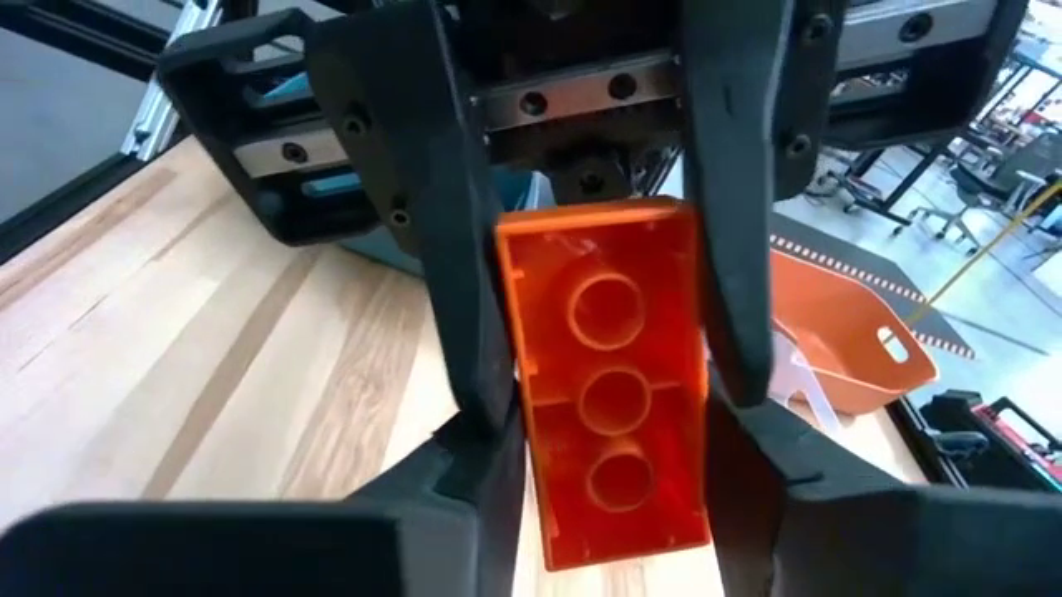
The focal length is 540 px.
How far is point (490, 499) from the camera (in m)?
0.070
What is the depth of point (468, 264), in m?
0.084
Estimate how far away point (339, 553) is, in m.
0.036
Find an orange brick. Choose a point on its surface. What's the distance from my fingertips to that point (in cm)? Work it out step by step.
Where the fingertips would meet: pixel (593, 393), depth ~ 10.9 cm
Orange brick: pixel (606, 390), depth ~ 9.1 cm
Forward = object depth - fingertip depth = 9.1 - 10.9 = -1.8 cm
Right of the fingertips ~ 0.1 cm
Down from the fingertips ~ -0.3 cm
Straight-line distance = sqrt(forward**2 + right**2 + down**2) = sqrt((-1.8)**2 + 0.1**2 + (-0.3)**2) = 1.8 cm
